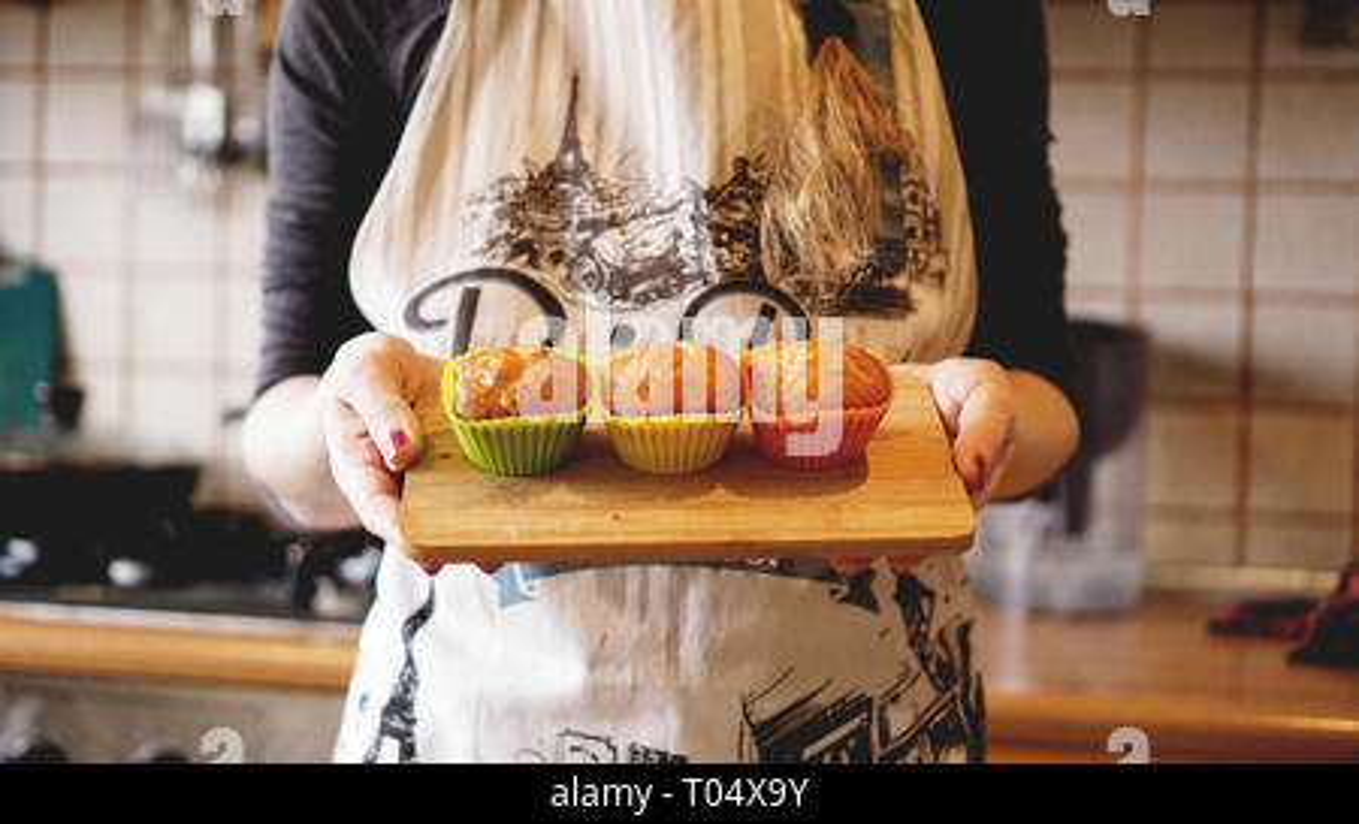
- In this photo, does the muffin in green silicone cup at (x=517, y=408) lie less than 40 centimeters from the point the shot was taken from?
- no
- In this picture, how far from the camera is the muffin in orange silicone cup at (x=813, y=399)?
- 90.8 centimeters
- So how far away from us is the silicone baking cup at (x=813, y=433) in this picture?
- 92.0 centimeters
